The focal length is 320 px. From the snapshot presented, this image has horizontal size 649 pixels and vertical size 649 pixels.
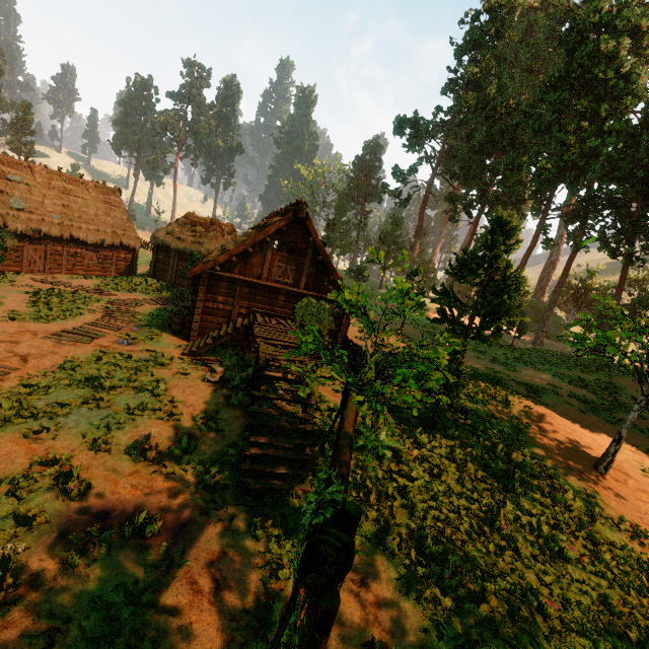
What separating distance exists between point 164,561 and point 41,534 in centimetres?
213

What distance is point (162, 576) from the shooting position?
5.47 metres

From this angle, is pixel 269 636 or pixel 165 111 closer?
pixel 269 636

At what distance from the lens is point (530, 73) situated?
1813 inches

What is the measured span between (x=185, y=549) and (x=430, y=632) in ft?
14.6

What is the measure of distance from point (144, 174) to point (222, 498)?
3335 inches

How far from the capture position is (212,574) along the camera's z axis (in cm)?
568

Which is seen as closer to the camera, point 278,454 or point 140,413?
point 278,454

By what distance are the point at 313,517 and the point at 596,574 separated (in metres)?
9.12

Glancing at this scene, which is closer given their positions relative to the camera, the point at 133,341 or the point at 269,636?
the point at 269,636

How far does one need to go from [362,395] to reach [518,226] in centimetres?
1406

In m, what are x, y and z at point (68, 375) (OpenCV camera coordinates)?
(-8.04, 1.61, 10.20)

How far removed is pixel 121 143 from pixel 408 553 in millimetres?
88968

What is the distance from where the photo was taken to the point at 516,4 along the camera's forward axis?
36281 millimetres

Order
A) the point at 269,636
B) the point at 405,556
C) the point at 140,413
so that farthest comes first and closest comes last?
the point at 140,413 > the point at 405,556 > the point at 269,636

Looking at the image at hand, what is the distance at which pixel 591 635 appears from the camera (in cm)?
610

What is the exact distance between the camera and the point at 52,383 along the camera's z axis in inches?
379

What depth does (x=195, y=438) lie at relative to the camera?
28.9ft

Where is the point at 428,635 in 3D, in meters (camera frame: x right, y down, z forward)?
(1.69, 5.04, 5.26)

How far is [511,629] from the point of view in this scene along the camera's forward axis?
18.8ft

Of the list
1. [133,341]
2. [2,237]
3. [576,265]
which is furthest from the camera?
[576,265]

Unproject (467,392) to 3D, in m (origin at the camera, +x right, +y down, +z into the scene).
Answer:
(6.82, 3.25, 15.43)

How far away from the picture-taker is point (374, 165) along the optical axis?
5638 centimetres
